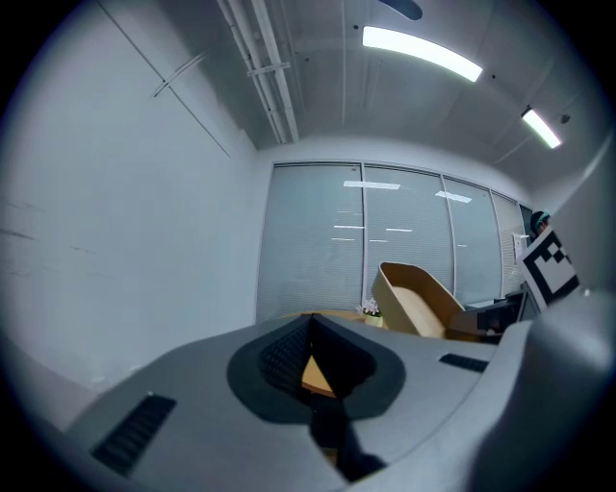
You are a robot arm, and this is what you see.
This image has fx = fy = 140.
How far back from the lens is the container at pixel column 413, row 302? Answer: 20.1cm
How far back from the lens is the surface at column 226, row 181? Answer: 113.2cm
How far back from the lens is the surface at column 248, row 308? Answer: 132.9cm
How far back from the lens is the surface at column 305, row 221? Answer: 143.3cm
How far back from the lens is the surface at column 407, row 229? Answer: 132.0cm
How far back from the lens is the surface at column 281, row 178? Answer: 152.5cm
